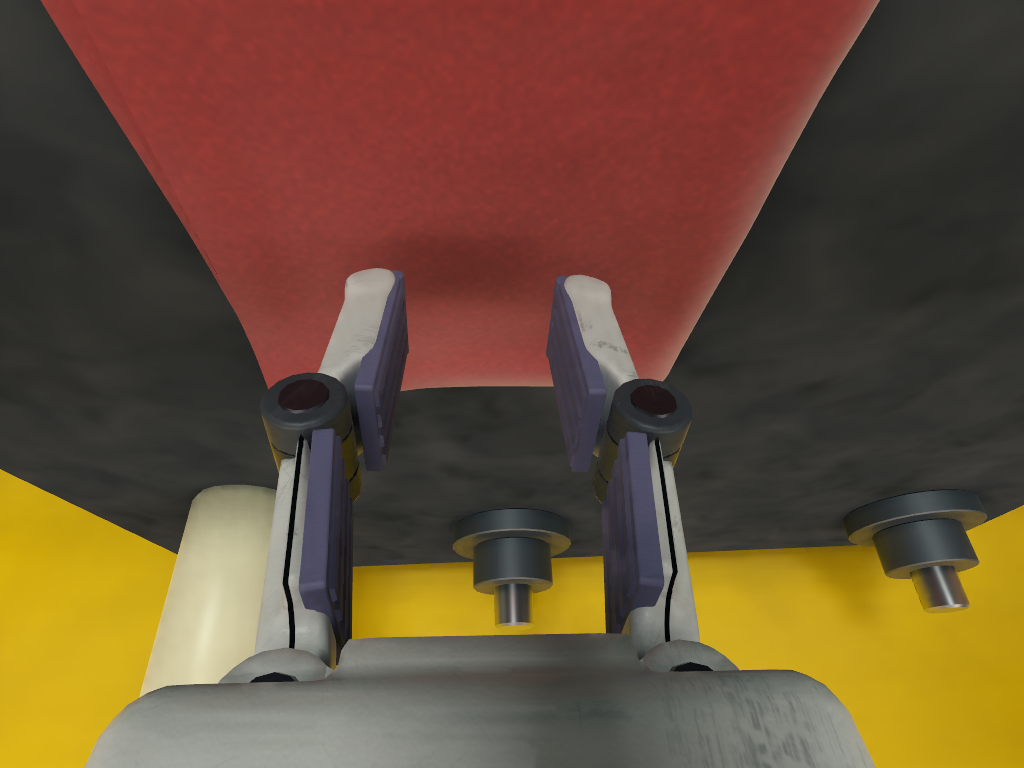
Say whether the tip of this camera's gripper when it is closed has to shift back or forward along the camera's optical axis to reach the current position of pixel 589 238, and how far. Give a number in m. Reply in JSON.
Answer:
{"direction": "forward", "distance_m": 0.019}

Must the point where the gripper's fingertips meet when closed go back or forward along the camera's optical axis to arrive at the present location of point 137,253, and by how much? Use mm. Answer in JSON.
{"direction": "forward", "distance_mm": 24}

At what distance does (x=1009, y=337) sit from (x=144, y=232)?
0.291m

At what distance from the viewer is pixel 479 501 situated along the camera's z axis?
1.126ft

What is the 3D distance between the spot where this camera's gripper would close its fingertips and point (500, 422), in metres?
0.122

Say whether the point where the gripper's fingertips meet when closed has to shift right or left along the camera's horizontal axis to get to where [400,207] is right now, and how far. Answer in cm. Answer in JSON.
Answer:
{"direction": "left", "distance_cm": 2.1}

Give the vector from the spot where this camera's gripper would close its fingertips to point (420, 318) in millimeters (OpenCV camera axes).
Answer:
(-22, -12, 47)

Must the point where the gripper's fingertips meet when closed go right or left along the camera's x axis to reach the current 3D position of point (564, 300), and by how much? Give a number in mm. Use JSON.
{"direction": "right", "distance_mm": 20}

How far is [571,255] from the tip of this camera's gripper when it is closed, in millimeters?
44

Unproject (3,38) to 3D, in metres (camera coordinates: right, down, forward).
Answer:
(-0.099, -0.067, 0.110)

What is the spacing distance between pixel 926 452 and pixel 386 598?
0.402m

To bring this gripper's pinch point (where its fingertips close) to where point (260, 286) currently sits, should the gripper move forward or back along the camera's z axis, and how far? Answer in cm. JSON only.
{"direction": "forward", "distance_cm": 2.8}

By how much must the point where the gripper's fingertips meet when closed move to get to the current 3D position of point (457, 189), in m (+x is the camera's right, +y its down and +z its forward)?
(-0.006, -0.039, 0.004)

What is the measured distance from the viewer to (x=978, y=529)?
49.5cm

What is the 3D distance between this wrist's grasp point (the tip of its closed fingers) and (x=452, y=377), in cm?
7.7

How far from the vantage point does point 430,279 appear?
0.167 m

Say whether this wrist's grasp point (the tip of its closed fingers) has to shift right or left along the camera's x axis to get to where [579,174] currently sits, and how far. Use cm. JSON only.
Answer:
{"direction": "right", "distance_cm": 2.4}

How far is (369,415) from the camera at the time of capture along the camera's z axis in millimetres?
109

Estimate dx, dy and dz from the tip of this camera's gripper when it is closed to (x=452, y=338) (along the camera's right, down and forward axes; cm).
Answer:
(-1.3, -0.7, 5.7)

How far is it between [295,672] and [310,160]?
0.110 m
